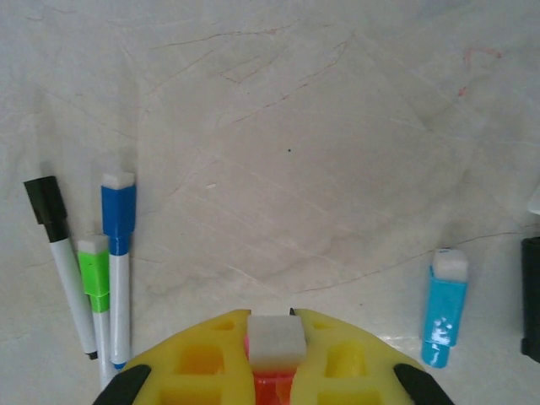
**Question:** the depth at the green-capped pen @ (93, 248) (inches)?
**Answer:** ~7in

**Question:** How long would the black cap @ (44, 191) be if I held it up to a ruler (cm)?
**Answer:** ~3cm

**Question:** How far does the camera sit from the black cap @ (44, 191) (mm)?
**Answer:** ~174mm

